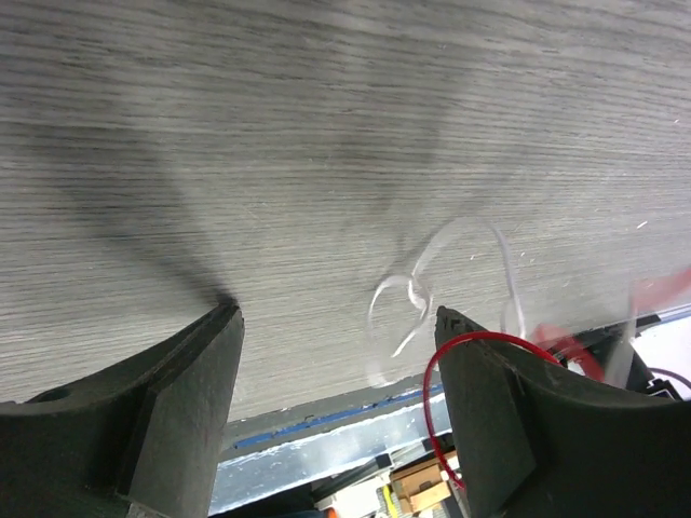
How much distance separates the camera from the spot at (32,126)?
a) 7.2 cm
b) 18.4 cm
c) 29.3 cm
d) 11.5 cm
a
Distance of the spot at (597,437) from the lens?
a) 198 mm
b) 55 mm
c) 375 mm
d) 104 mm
b
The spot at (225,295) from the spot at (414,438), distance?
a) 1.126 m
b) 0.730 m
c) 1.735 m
b
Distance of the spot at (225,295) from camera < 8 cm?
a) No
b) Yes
a
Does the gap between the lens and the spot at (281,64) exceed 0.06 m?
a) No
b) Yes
b
